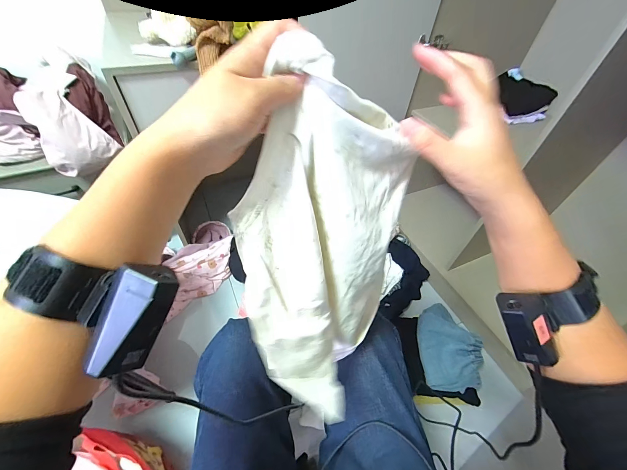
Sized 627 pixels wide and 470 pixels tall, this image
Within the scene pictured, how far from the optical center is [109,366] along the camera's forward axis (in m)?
0.17

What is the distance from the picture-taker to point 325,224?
29.3 centimetres

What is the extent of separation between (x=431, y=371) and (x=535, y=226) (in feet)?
2.53

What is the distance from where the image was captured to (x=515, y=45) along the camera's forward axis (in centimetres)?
116.7

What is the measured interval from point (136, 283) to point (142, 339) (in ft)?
0.13

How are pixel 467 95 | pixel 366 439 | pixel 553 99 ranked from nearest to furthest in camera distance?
pixel 467 95 < pixel 366 439 < pixel 553 99

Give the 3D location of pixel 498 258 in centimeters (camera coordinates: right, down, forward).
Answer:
(18.4, 2.3, 27.3)

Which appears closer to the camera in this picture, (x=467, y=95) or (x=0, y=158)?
(x=467, y=95)

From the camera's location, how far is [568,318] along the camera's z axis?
0.25 meters

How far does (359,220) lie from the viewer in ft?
0.95

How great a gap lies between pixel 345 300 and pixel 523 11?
1.43 meters

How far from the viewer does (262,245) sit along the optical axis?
0.27 metres

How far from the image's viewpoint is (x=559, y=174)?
117.8cm

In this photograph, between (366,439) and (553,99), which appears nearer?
(366,439)

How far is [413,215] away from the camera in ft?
3.90

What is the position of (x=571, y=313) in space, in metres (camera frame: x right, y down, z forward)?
(0.231, 0.071, 0.246)

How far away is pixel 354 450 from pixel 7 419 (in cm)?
45.8

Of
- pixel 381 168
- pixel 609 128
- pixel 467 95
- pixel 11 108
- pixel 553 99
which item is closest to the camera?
pixel 467 95

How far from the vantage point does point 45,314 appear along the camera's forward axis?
16.1 centimetres

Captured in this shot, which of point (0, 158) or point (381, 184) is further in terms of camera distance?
point (0, 158)

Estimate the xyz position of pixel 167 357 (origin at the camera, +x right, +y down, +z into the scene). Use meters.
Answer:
(-0.587, 0.493, 1.105)

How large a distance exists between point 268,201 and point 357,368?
0.38 metres

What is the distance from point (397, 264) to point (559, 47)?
100.2 cm
